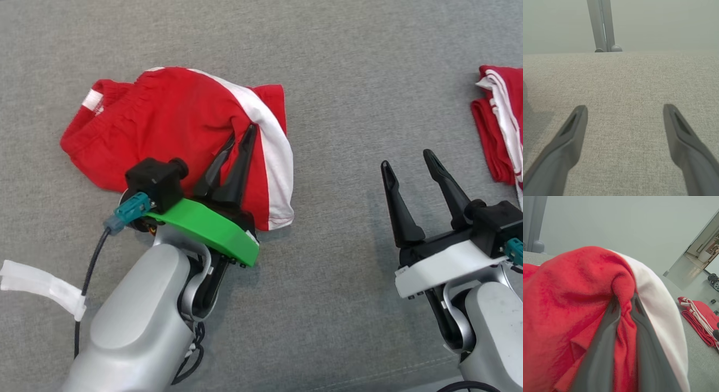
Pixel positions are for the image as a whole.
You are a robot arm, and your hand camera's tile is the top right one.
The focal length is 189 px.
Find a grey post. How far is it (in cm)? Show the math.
Location: (600, 3)
Endpoints: (587, 6), (610, 2)
Apparent size = sqrt((610 - 587)^2 + (6 - 2)^2) = 23 px
True size ≈ 7.0 cm
Depth = focal length * true size / apparent size = 189 * 7.0 / 23 = 57.5 cm
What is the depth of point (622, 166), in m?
0.172
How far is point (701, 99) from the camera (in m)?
0.228
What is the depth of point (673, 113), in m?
0.098
